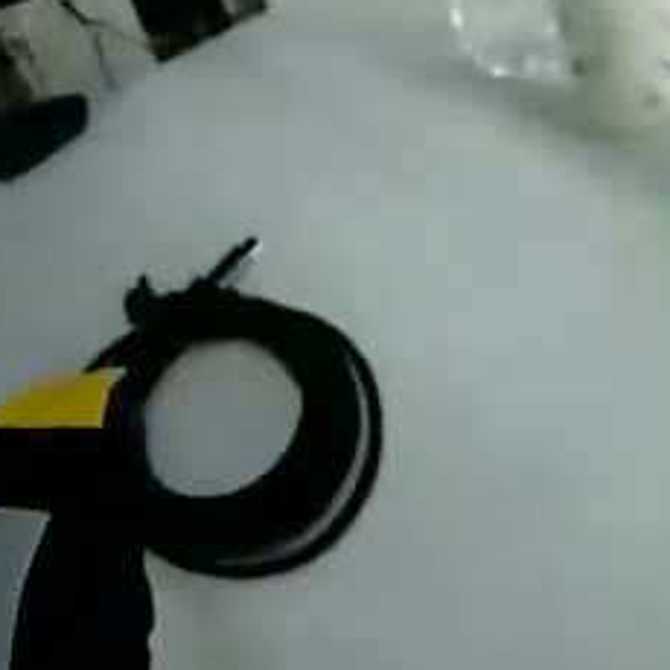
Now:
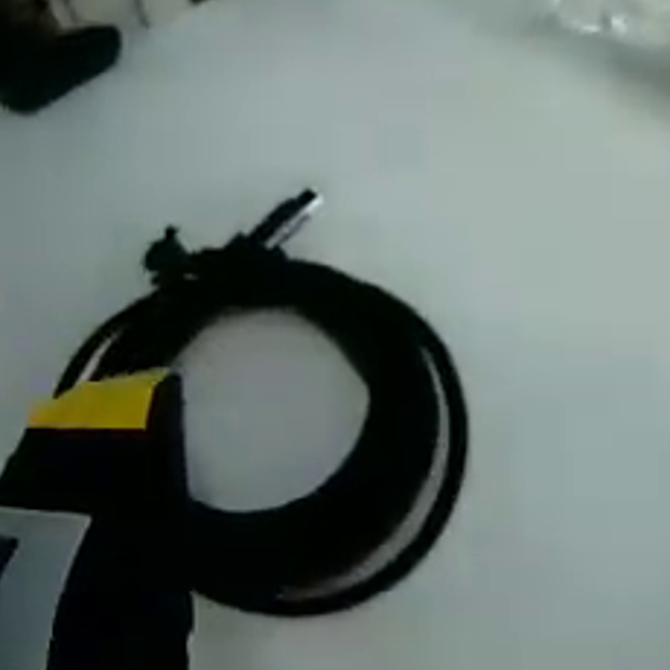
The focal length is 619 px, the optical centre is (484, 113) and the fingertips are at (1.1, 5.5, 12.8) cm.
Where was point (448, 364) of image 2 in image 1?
[369, 375]
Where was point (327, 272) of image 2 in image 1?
[272, 305]
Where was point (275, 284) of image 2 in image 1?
[231, 319]
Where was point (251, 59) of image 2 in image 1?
[207, 120]
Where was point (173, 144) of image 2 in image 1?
[140, 201]
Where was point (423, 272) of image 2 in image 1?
[352, 301]
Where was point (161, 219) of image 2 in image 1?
[134, 269]
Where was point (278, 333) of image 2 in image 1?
[237, 361]
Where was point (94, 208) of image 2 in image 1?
[74, 262]
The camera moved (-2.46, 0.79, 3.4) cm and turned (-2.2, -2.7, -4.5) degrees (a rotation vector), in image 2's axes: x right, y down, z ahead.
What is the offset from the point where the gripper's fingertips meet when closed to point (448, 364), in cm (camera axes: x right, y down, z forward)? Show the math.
Match in image 1: (369, 375)
Lens distortion: too large to triangulate
Depth ≈ 14.5 cm
Right of the camera ≈ -0.9 cm
Down from the camera ≈ 6.3 cm
Offset = (right, down, depth) - fingertips = (-0.9, 6.3, 14.5) - (1.1, 5.5, 12.8) = (-2.0, 0.8, 1.7) cm
Between the fingers? no
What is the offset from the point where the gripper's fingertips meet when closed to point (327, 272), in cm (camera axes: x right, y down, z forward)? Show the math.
Match in image 1: (272, 305)
Lens distortion: too large to triangulate
Depth ≈ 17.1 cm
Right of the camera ≈ -4.5 cm
Down from the camera ≈ 4.6 cm
Offset = (right, down, depth) - fingertips = (-4.5, 4.6, 17.1) - (1.1, 5.5, 12.8) = (-5.6, -0.9, 4.3) cm
Between the fingers? no
